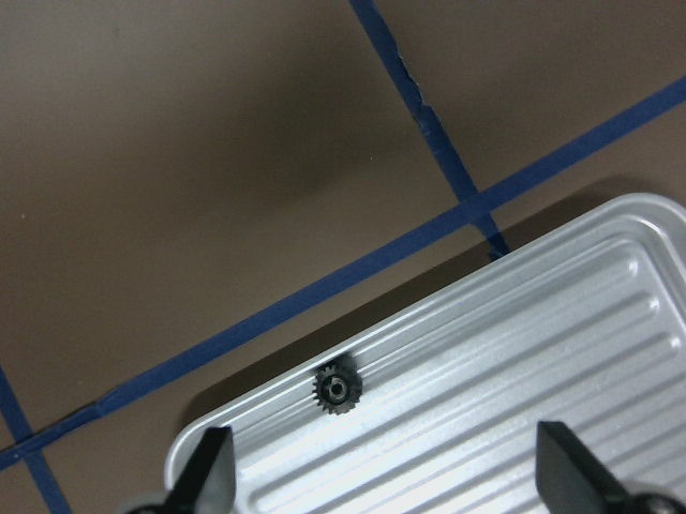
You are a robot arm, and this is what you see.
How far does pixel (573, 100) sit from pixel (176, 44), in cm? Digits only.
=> 18.8
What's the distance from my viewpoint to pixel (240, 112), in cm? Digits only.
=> 23.6
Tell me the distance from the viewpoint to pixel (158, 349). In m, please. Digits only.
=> 0.236
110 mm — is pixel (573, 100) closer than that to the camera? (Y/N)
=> N
